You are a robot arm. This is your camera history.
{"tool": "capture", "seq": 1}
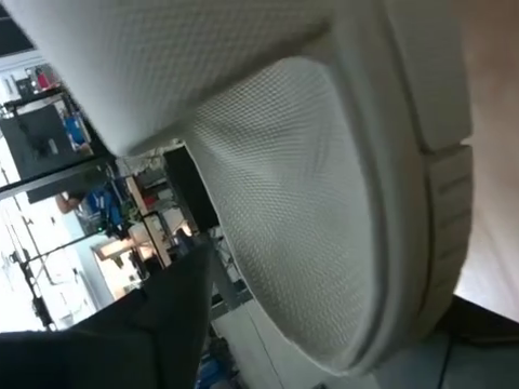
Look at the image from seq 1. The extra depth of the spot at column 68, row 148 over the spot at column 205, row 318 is 262 cm.
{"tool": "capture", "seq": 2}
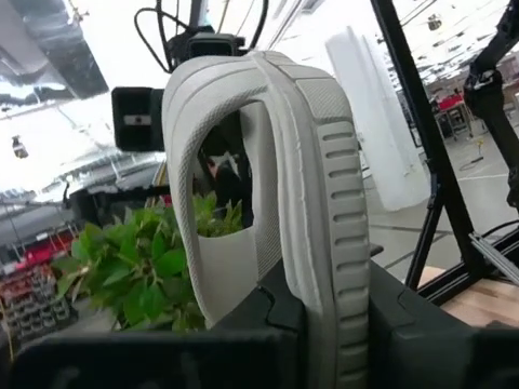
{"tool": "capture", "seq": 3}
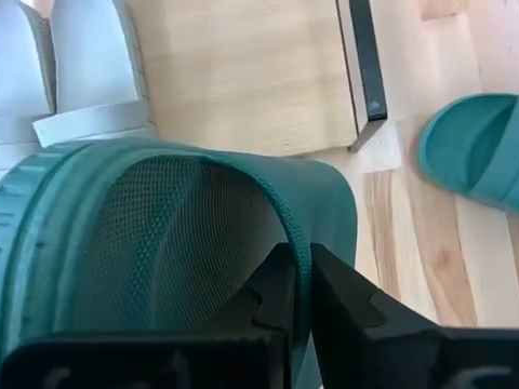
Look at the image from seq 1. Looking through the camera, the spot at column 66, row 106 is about 271 cm away.
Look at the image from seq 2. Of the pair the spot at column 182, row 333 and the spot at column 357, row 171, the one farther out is the spot at column 357, row 171.
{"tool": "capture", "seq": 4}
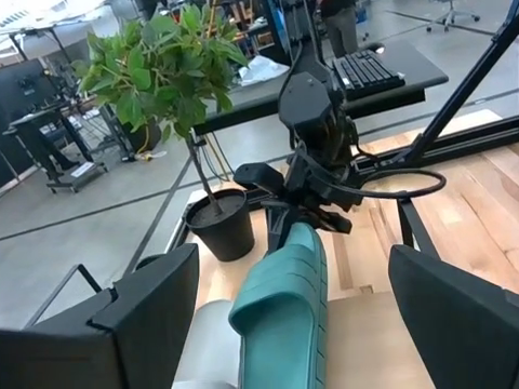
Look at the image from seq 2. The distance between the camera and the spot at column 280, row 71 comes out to 9 cm.
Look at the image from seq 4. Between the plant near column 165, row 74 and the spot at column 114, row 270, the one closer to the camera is the plant near column 165, row 74.
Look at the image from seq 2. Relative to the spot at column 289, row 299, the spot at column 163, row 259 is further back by 33 cm.
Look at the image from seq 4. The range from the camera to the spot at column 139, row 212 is 313 cm.
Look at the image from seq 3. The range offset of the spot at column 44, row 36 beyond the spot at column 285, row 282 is 28 cm.
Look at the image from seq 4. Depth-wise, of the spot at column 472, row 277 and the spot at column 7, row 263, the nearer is the spot at column 472, row 277.
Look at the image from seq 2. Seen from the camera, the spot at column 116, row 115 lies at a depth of 33 cm.
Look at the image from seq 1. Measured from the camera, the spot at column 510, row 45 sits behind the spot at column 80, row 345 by 6 cm.
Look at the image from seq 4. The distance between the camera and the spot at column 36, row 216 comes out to 391 cm.
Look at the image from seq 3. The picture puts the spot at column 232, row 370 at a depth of 4 cm.
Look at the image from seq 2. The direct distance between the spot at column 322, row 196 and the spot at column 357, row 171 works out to 1 cm.
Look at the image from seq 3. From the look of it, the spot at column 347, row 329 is 6 cm from the camera.
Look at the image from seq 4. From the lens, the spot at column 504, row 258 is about 45 cm away.
